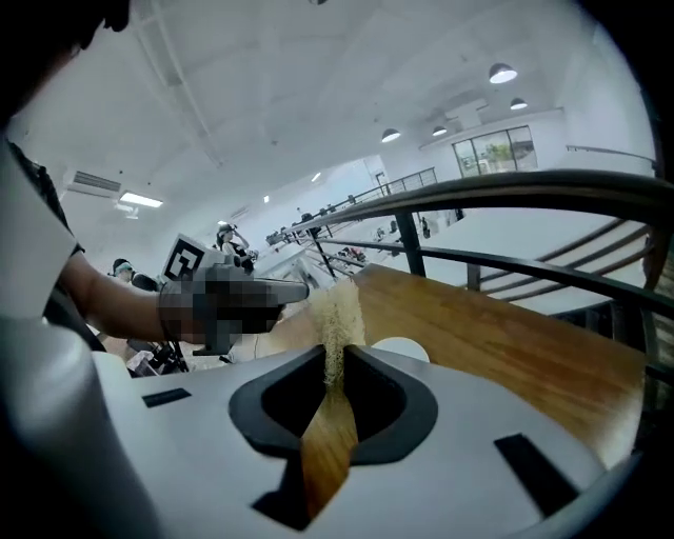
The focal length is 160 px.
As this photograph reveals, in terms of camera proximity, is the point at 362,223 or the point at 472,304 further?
the point at 362,223

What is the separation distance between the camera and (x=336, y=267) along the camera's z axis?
185.0cm

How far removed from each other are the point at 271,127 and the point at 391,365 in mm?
4865

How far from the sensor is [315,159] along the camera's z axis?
424.6 centimetres

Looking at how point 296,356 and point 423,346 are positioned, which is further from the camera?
point 423,346

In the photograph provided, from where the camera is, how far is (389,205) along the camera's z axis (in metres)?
0.599

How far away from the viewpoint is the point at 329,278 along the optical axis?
241.5 cm

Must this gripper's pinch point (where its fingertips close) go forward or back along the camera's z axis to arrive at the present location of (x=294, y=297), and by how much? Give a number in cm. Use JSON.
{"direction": "forward", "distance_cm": 9.1}

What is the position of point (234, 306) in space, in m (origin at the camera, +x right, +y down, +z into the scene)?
(-0.113, 0.044, 0.163)

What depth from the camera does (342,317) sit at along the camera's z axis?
0.106 metres

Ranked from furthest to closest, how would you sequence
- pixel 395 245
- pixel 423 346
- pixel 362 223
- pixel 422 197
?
1. pixel 362 223
2. pixel 395 245
3. pixel 422 197
4. pixel 423 346

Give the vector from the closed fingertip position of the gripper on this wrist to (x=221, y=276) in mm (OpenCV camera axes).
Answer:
(-122, -44, 56)

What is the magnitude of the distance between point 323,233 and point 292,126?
345.2cm

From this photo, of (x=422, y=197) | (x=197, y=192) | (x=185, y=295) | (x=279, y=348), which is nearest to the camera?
(x=185, y=295)

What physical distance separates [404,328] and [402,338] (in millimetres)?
31

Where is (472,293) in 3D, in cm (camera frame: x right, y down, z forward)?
(38.8, 6.9, 35.6)

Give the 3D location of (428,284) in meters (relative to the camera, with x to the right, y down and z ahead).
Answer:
(0.312, 0.054, 0.475)

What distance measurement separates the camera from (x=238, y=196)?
4.187 meters

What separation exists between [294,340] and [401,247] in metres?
0.602

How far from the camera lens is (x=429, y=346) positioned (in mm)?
308

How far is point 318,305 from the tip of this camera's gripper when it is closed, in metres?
0.027

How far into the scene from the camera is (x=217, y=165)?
10.526 ft

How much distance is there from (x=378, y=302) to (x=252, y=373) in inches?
19.84

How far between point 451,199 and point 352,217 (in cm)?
59.2

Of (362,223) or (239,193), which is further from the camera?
(362,223)

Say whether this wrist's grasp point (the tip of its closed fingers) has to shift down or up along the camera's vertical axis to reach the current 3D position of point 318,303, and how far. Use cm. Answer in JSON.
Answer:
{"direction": "up", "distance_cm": 2.8}

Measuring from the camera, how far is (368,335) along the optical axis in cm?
42.6
